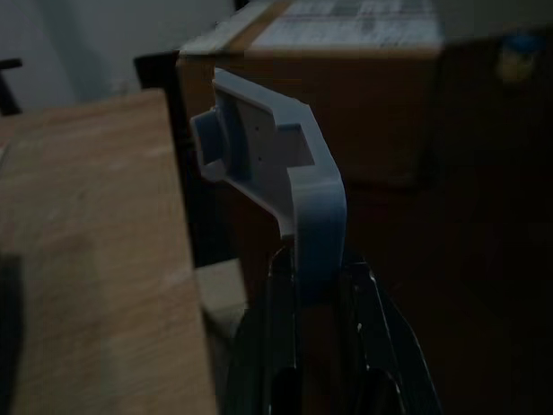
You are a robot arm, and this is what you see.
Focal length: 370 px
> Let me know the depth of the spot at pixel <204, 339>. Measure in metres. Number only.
0.220
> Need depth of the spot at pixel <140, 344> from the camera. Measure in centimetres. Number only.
22.2
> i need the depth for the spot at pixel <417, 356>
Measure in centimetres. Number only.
6.9
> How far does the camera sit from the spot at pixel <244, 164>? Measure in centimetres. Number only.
15.8
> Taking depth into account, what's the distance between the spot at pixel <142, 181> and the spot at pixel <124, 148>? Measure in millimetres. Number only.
92
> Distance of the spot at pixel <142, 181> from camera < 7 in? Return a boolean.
False
